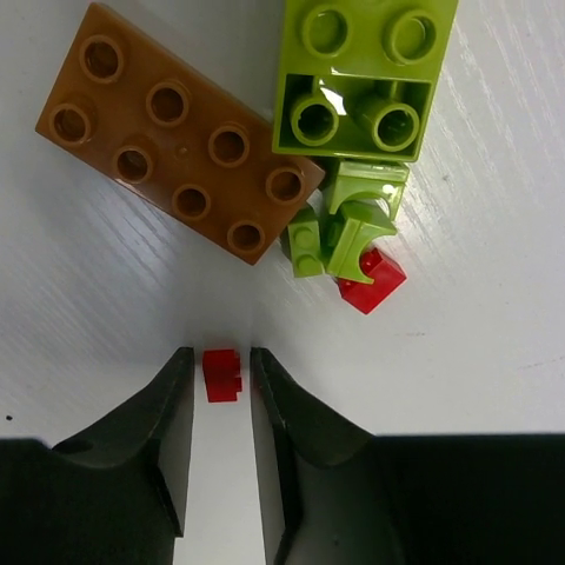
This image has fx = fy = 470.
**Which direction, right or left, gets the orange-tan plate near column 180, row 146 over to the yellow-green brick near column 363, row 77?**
right

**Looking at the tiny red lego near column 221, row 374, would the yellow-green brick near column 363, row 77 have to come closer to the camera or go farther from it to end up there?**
farther

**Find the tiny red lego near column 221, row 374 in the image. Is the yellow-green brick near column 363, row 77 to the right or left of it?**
right

